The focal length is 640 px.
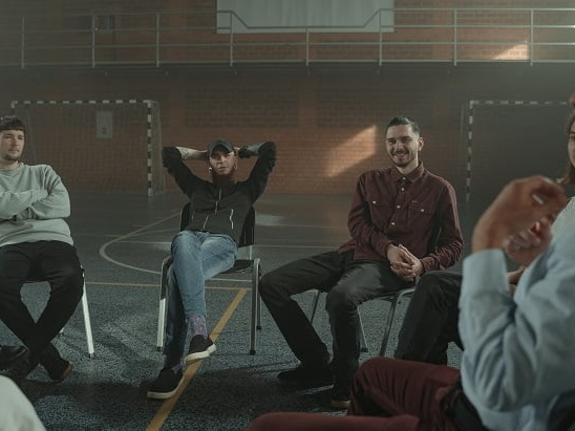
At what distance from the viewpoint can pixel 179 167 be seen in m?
4.13

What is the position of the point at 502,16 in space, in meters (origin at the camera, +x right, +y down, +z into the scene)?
(4.60, -4.28, 13.87)

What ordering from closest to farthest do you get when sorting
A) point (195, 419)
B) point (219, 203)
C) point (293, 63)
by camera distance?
point (195, 419)
point (219, 203)
point (293, 63)

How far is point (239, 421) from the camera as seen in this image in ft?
8.48

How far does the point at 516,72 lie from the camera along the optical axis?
13336 millimetres

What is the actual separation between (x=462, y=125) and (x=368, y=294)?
40.1 feet

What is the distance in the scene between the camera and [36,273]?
3.21 m

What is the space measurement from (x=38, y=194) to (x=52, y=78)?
12.4 metres

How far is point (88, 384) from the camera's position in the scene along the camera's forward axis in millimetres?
2969

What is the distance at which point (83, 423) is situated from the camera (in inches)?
99.6

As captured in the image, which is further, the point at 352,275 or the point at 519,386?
the point at 352,275

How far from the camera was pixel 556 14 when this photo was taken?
13.7 m

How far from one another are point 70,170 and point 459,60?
29.9ft

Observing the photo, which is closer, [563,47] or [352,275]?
[352,275]

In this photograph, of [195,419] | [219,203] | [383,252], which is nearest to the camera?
[195,419]

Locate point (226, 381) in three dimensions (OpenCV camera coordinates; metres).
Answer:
(-0.29, 0.79, 3.06)

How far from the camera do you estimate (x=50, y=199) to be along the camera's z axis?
3.48m

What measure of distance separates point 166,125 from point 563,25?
346 inches

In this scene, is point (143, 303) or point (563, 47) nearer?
point (143, 303)

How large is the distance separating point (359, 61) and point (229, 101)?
333 cm

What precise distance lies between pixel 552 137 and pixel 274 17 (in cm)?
671

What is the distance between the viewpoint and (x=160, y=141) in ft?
48.9

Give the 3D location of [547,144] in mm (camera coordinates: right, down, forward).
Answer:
(5785, -1591, 14426)
